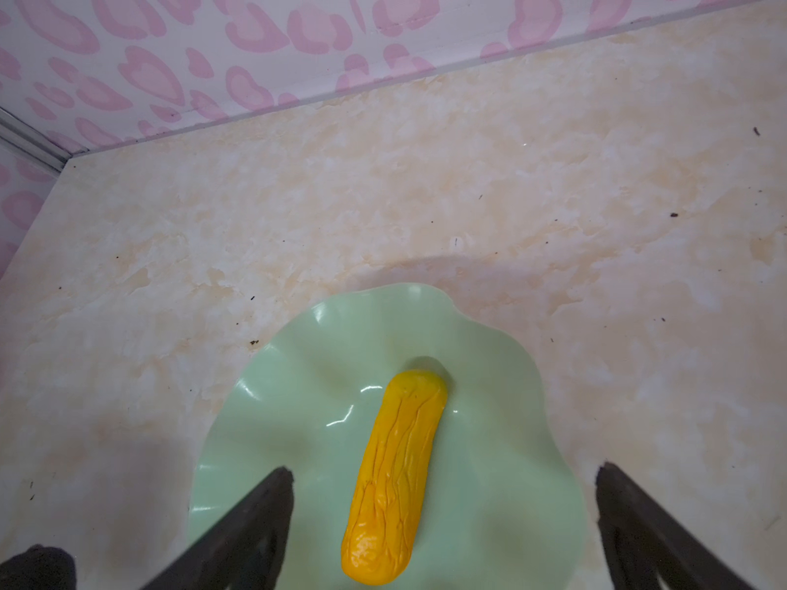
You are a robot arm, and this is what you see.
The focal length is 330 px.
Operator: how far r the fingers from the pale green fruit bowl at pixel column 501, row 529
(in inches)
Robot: Looks like 4.4 inches.
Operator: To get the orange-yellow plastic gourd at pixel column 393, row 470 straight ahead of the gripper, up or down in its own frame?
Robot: The gripper should go down.
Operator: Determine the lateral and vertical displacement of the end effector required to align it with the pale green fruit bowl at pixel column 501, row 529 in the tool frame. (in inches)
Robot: Shift 1.3 inches to the right and 3.8 inches down.
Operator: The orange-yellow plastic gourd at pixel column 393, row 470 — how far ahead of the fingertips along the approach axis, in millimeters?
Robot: About 69 millimeters.
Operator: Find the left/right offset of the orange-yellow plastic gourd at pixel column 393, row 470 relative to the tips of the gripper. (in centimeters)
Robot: About 2.7 centimeters to the left.
